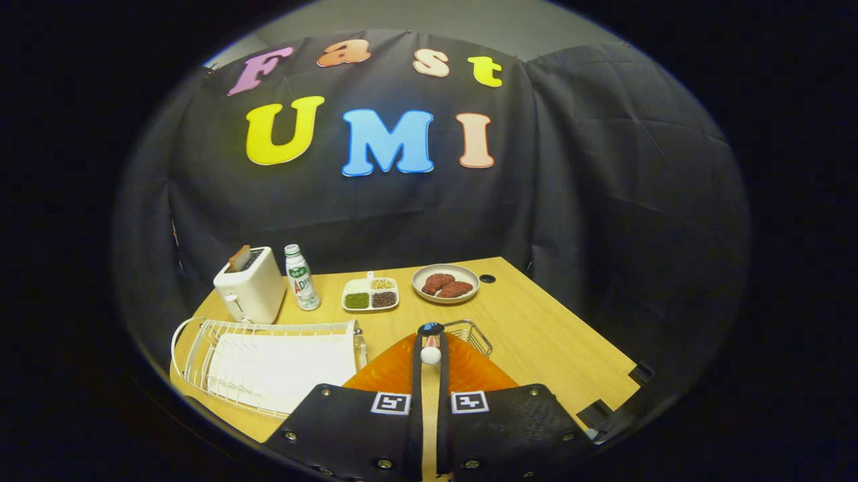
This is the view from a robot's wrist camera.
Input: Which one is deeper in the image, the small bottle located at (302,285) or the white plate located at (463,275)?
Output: That would be the white plate.
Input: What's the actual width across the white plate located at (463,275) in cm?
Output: It's about 19.3 centimetres across.
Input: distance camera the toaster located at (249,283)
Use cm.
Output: Around 33.8 centimetres.
